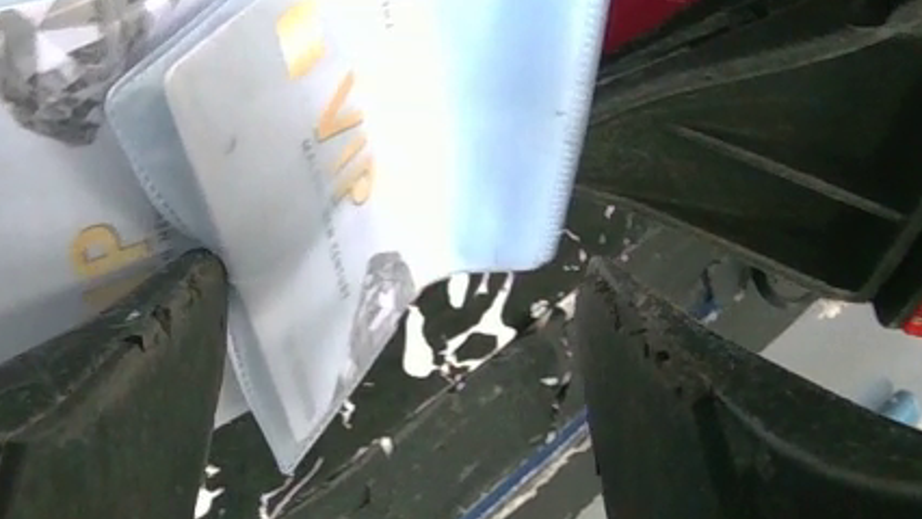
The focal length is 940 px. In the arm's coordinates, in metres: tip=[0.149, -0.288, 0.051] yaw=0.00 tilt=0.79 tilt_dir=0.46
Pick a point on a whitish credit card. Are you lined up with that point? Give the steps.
Whitish credit card: at (304, 202)
Where the gripper would land if it went straight down: (316, 208)
Gap right in the image ~ -0.003 m
Gap up in the image ~ 0.002 m
Image right, in the arm's axes = (cos(yaw), sin(yaw)) = (cos(0.00), sin(0.00)) = (1.000, 0.000)
Image up, in the arm's axes = (-sin(yaw), cos(yaw)) = (0.000, 1.000)
Move = gap right * image right + gap up * image up = -0.003 * (1.000, 0.000) + 0.002 * (0.000, 1.000) = (-0.003, 0.002) m
New position = tip + move = (0.149, -0.288) + (-0.003, 0.002) = (0.146, -0.286) m
Length of the move = sqrt((-0.003)**2 + 0.002**2) = 0.004 m
Lined up (within 0.02 m)? 0.004 < 0.02, so yes
